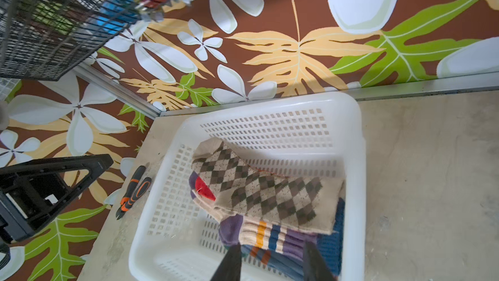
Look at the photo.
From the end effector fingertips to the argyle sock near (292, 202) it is 162 mm.
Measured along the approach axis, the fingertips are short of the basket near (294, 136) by 234 mm.
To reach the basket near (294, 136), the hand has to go right.
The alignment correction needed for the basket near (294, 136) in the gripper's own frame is 40 mm right and 43 mm down.
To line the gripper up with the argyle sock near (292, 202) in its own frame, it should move 29 mm right and 88 mm down.
